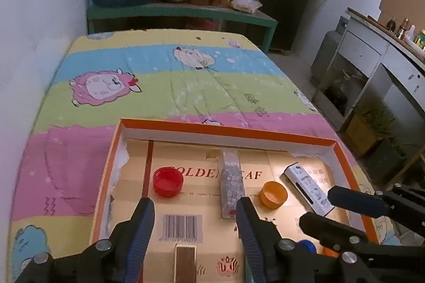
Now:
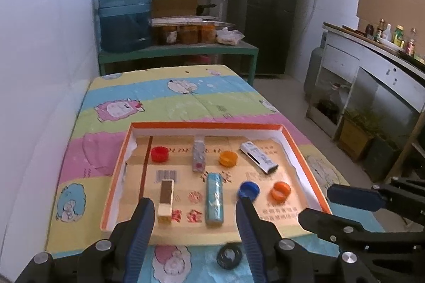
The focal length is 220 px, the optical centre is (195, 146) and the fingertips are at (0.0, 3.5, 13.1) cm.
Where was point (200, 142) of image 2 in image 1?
[233, 165]
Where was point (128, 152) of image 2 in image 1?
[114, 173]
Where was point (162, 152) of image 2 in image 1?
[172, 179]
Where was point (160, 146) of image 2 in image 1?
[168, 166]
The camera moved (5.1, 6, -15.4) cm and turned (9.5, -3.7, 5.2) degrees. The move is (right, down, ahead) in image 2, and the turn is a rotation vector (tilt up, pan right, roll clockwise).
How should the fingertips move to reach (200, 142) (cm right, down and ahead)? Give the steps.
Match in image 1: (233, 165)
Lens distortion: small
Corrected for the turn = (233, 165) rotated by (-9.5, 3.7, -5.2) degrees = (252, 199)
Shift in y = 199 - 142 = 57 px
Pixels from centre = 199 - 146 = 53 px
Depth = (focal length * move down - pixels from centre * move ahead) / shift = (220 * 6 - 53 * (-15.4)) / 57 = (1320 - (-816.2)) / 57 = 2136.2 / 57 = 37.5 cm
Right of the camera = (x - centre x) * depth / focal length = (200 - 195) * 37.5 / 220 = 0.9 cm
Down from the camera = (y - centre y) * depth / focal length = (142 - 146) * 37.5 / 220 = -0.7 cm
Offset = (right, down, depth) - fingertips = (0.9, -0.7, 37.5) - (0.0, 3.5, 13.1) = (0.9, -4.2, 24.4) cm
Between the fingers? no
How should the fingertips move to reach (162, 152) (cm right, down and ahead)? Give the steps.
Match in image 1: (172, 179)
Lens distortion: small
Corrected for the turn = (172, 179) rotated by (-9.5, 3.7, -5.2) degrees = (191, 219)
Shift in y = 219 - 152 = 67 px
Pixels from centre = 219 - 146 = 73 px
Depth = (focal length * move down - pixels from centre * move ahead) / shift = (220 * 6 - 73 * (-15.4)) / 67 = (1320 - (-1124.2)) / 67 = 2444.2 / 67 = 36.5 cm
Right of the camera = (x - centre x) * depth / focal length = (162 - 195) * 36.5 / 220 = -5.5 cm
Down from the camera = (y - centre y) * depth / focal length = (152 - 146) * 36.5 / 220 = 1.0 cm
Offset = (right, down, depth) - fingertips = (-5.5, 1.0, 36.5) - (0.0, 3.5, 13.1) = (-5.5, -2.5, 23.4) cm
Between the fingers? no
